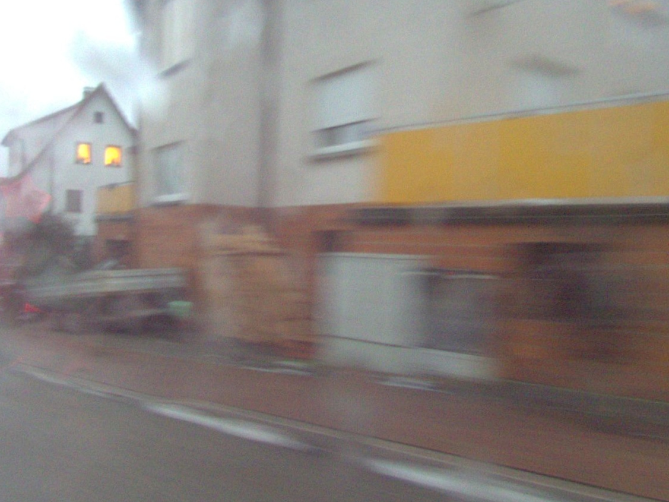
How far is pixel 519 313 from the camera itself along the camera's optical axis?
6.53 meters

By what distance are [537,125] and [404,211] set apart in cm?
168

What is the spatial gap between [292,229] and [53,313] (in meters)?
4.92

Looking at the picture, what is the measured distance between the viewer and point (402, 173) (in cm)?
744

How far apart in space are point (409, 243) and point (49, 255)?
1613 cm

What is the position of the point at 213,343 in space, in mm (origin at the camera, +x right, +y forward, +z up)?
(-2047, 9866, -1525)

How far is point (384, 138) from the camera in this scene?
929 centimetres

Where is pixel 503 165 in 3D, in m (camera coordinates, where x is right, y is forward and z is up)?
(1.80, 6.75, 0.90)

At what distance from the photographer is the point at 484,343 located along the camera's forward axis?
6.32 m

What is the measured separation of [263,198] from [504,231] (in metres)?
6.06

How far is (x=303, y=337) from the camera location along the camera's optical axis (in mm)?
8196

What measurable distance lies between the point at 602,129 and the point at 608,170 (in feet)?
1.31

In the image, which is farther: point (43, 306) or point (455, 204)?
point (43, 306)

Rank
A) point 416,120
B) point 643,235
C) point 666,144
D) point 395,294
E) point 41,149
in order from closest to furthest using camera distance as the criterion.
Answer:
point 643,235
point 666,144
point 395,294
point 416,120
point 41,149

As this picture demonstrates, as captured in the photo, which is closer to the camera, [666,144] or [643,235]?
[643,235]

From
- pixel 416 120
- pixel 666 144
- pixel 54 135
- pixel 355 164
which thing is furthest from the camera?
pixel 54 135

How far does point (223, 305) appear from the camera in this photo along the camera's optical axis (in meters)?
10.3

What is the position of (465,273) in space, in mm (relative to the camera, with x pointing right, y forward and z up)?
(1341, 6456, -228)

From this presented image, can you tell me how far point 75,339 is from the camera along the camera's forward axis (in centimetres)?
994

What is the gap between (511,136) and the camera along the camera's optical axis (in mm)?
6688

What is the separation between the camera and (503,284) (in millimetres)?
6518

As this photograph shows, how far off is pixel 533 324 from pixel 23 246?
17701 mm

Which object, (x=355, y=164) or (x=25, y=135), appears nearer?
(x=355, y=164)
